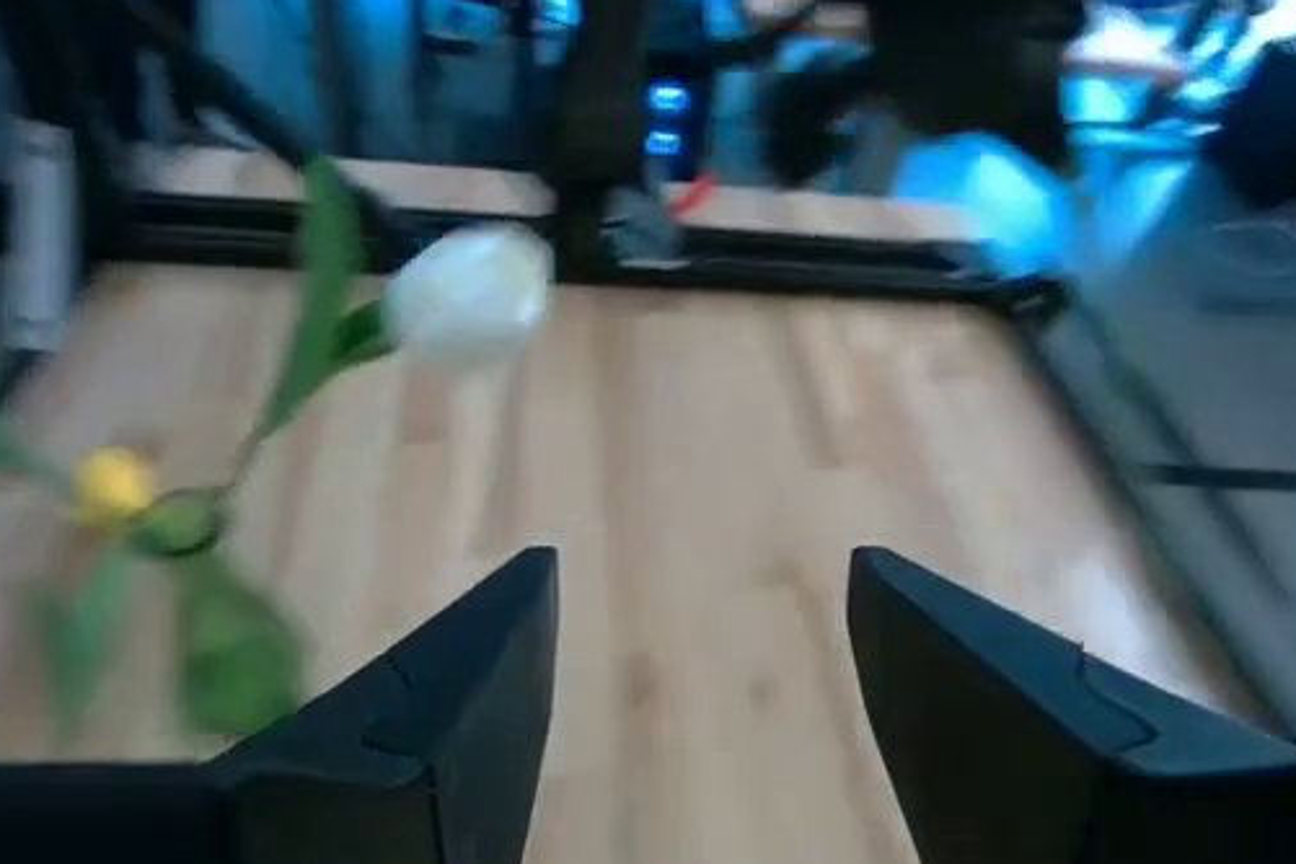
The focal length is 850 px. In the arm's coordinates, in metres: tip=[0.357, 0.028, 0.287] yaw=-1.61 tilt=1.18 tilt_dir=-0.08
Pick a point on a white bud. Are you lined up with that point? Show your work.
White bud: pixel (461, 298)
Going straight down, the gripper lands: below the picture
Gap right in the picture ≈ -0.050 m
Gap up in the picture ≈ 0.091 m
Picture right, in the arm's axes = (cos(yaw), sin(yaw)) = (cos(-1.61), sin(-1.61)) = (-0.039, -0.999)
Picture up, in the arm's axes = (-sin(yaw), cos(yaw)) = (0.999, -0.039)
Move = gap right × picture right + gap up × picture up = -0.050 × (-0.039, -0.999) + 0.091 × (0.999, -0.039) = (0.093, 0.046) m
New position = tip + move = (0.357, 0.028) + (0.093, 0.046) = (0.450, 0.074) m
Length of the move = √(0.093² + 0.046²) = 0.104 m
Lined up (within 0.02 m)? 0.104 ≥ 0.02, so no
